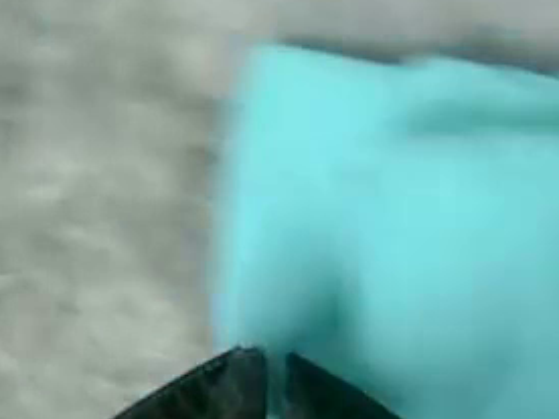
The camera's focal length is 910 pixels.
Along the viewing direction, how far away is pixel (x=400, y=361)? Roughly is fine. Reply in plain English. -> The camera sees pixel (x=400, y=361) at a depth of 12 cm.
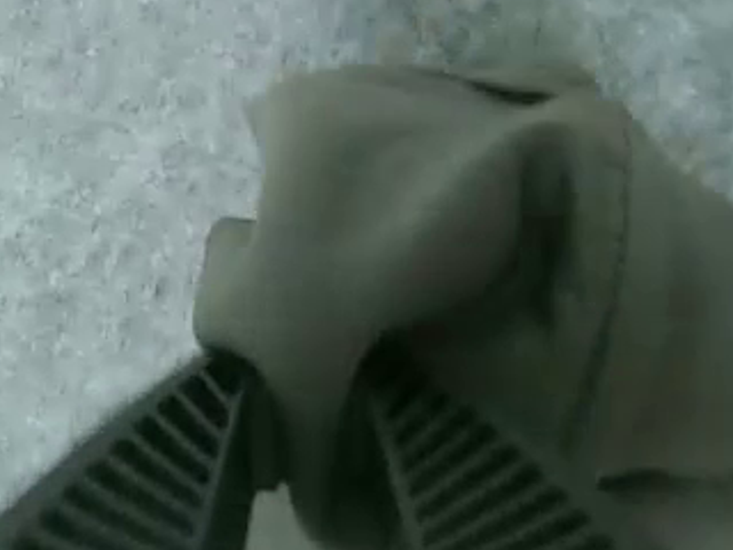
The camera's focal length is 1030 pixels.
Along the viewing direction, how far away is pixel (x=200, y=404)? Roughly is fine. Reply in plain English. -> The camera sees pixel (x=200, y=404) at a depth of 12 cm.
